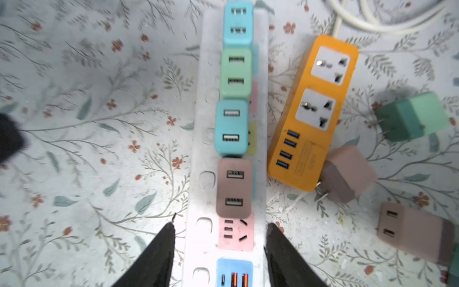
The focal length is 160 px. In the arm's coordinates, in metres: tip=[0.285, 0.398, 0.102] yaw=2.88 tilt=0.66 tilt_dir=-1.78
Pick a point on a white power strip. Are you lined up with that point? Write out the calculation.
White power strip: pixel (204, 198)
Going straight down, the gripper lands at: (224, 223)
Gap right in the image ≈ -0.022 m
Gap up in the image ≈ 0.009 m
Image right, in the arm's axes = (cos(yaw), sin(yaw)) = (cos(2.88), sin(2.88)) = (-0.966, 0.259)
Image up, in the arm's axes = (-sin(yaw), cos(yaw)) = (-0.259, -0.966)
Move = gap right * image right + gap up * image up = -0.022 * (-0.966, 0.259) + 0.009 * (-0.259, -0.966) = (0.019, -0.014) m
Goal = tip + move = (0.285, 0.398) + (0.019, -0.014) = (0.304, 0.384) m
Length of the move = sqrt(0.019^2 + (-0.014)^2) = 0.024 m
Lined up (within 0.02 m)? 0.024 >= 0.02, so no
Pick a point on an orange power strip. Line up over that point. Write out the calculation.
Orange power strip: pixel (312, 112)
Going straight down, the gripper lands at: (224, 223)
Gap right in the image ≈ 0.091 m
Gap up in the image ≈ 0.091 m
Image right, in the arm's axes = (cos(yaw), sin(yaw)) = (cos(2.88), sin(2.88)) = (-0.966, 0.259)
Image up, in the arm's axes = (-sin(yaw), cos(yaw)) = (-0.259, -0.966)
Move = gap right * image right + gap up * image up = 0.091 * (-0.966, 0.259) + 0.091 * (-0.259, -0.966) = (-0.111, -0.064) m
Goal = tip + move = (0.285, 0.398) + (-0.111, -0.064) = (0.174, 0.334) m
Length of the move = sqrt((-0.111)^2 + (-0.064)^2) = 0.128 m
Lined up before the move (within 0.02 m)? 0.128 >= 0.02, so no
